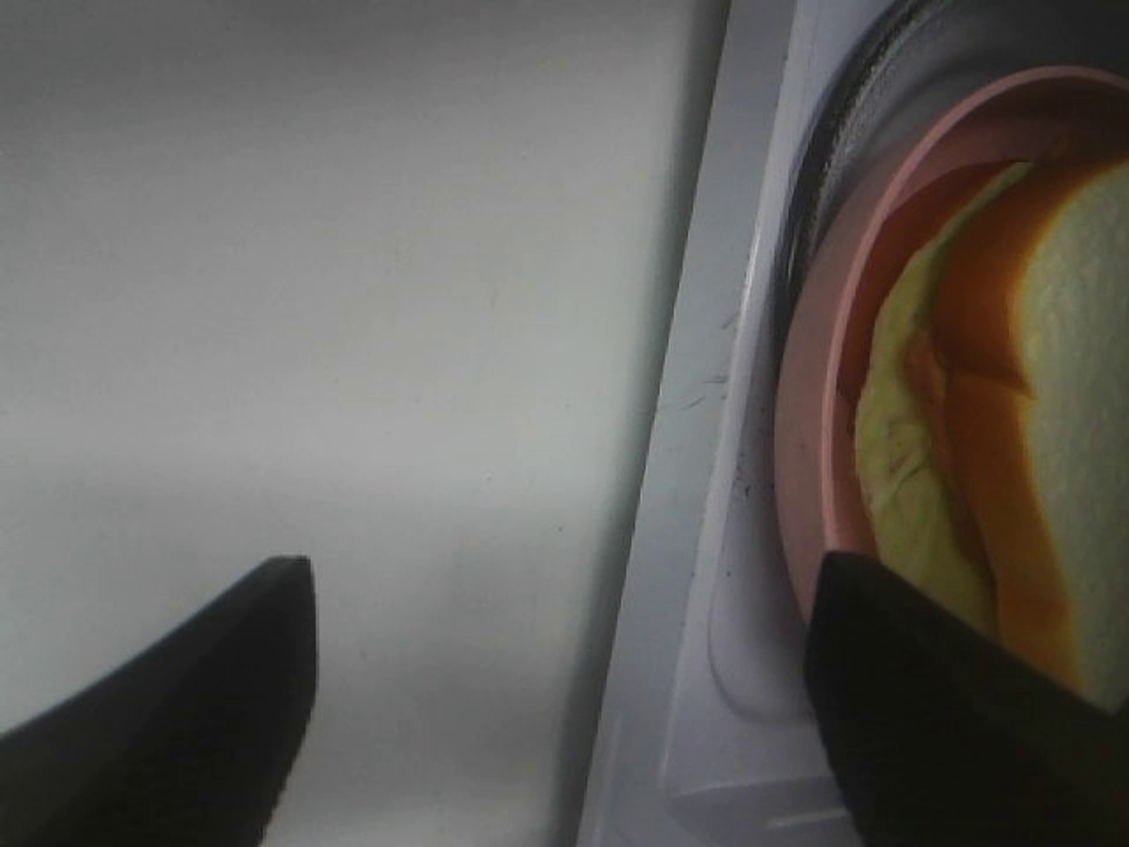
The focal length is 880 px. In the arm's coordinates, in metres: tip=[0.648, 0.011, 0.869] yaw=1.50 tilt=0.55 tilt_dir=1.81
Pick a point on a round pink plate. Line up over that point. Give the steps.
Round pink plate: pixel (808, 406)
Where the gripper would land: (314, 428)
Gap right in the picture ~ 0.095 m
Gap up in the picture ~ 0.011 m
Picture right, in the arm's axes = (cos(yaw), sin(yaw)) = (cos(1.50), sin(1.50)) = (0.071, 0.997)
Picture up, in the arm's axes = (-sin(yaw), cos(yaw)) = (-0.997, 0.071)
Move = gap right * picture right + gap up * picture up = 0.095 * (0.071, 0.997) + 0.011 * (-0.997, 0.071) = (-0.004, 0.095) m
New position = tip + move = (0.648, 0.011) + (-0.004, 0.095) = (0.644, 0.106) m
Distance to move = sqrt((-0.004)**2 + 0.095**2) = 0.095 m
Already lined up (within 0.02 m)? 0.095 >= 0.02, so no
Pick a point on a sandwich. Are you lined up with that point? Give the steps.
Sandwich: pixel (1006, 406)
Where the gripper would land: (314, 428)
Gap right in the picture ~ 0.141 m
Gap up in the picture ~ 0.009 m
Picture right, in the arm's axes = (cos(yaw), sin(yaw)) = (cos(1.50), sin(1.50)) = (0.071, 0.997)
Picture up, in the arm's axes = (-sin(yaw), cos(yaw)) = (-0.997, 0.071)
Move = gap right * picture right + gap up * picture up = 0.141 * (0.071, 0.997) + 0.009 * (-0.997, 0.071) = (0.001, 0.141) m
New position = tip + move = (0.648, 0.011) + (0.001, 0.141) = (0.649, 0.152) m
Distance to move = sqrt(0.001**2 + 0.141**2) = 0.141 m
Lined up (within 0.02 m)? 0.141 >= 0.02, so no
